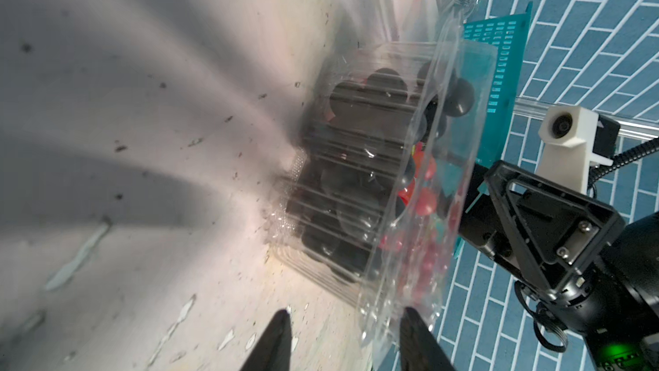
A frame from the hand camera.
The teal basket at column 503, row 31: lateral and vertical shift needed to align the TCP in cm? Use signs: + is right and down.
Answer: [20.8, -3.5]
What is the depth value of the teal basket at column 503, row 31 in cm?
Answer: 39.1
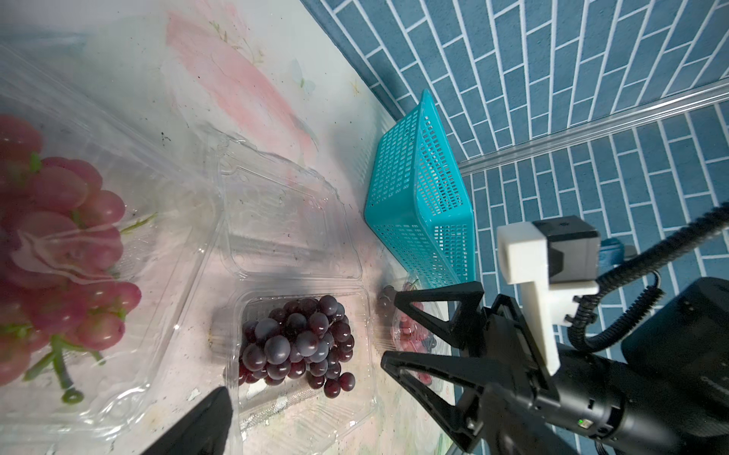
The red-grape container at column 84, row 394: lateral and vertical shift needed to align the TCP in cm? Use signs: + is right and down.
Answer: [-16.0, 5.3]
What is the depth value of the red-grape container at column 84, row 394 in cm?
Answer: 14.9
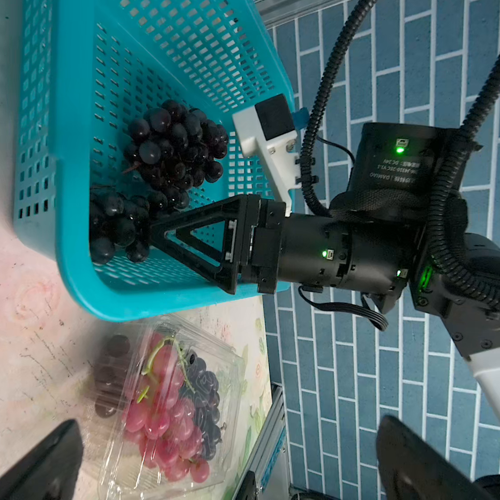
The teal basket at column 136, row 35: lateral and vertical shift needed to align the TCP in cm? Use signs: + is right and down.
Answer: [-8.9, -12.9]
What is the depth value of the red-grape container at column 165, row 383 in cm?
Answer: 23.4
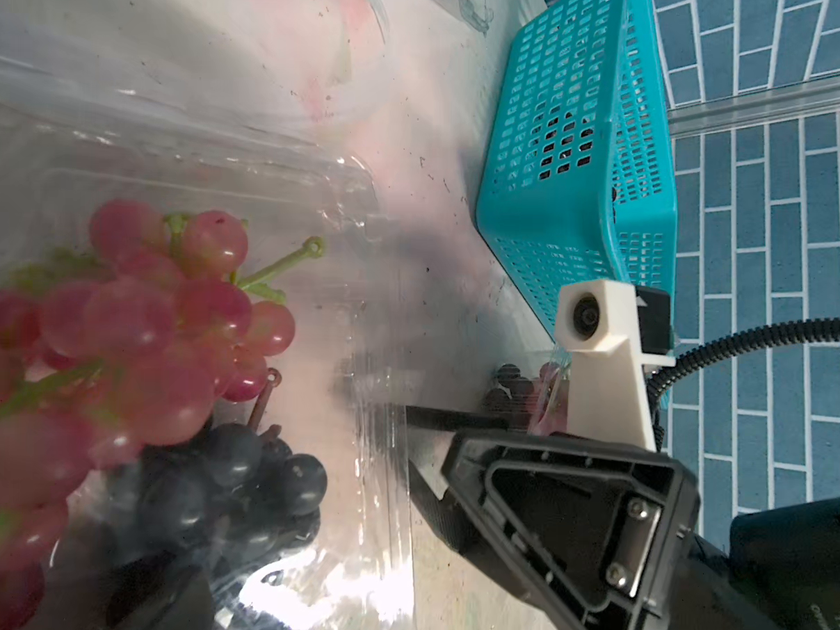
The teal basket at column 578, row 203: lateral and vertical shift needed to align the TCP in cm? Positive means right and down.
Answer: [8.2, -1.1]
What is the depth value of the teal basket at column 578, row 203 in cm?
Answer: 28.0
